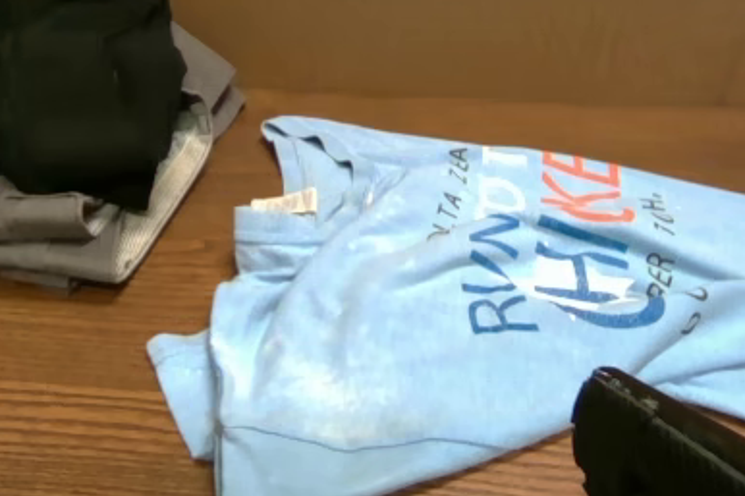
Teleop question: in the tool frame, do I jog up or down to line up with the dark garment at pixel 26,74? down
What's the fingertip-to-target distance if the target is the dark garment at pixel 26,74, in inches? 13.6
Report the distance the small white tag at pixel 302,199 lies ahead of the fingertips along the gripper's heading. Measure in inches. 12.1
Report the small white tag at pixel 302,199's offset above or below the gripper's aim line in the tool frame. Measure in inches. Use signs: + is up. -5.4
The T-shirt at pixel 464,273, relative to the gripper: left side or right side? right
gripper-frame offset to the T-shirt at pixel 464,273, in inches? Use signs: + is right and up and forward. [4.0, -5.3, 8.7]
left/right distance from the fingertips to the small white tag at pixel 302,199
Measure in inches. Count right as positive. 0.5
